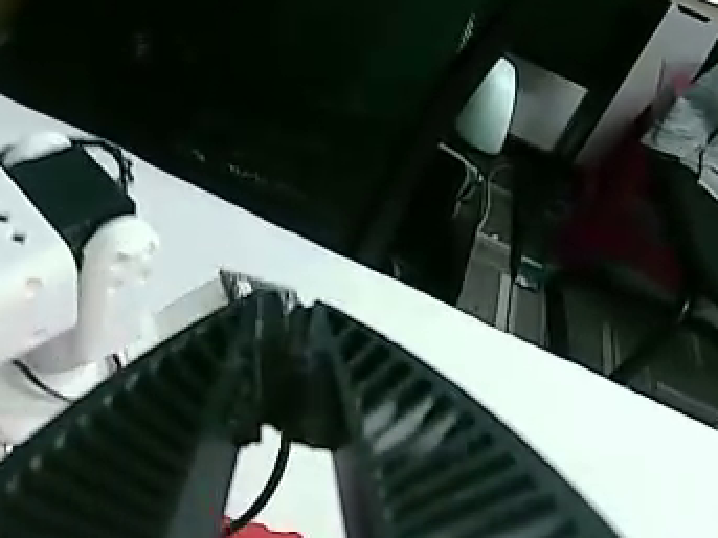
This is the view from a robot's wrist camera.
Between point 82,237 and point 45,72, the one closer to the camera is point 82,237.
Relative to the camera, point 459,151 sits at a depth of 1068 mm.
The distance of point 281,528 from point 618,19 is about 1589 mm.
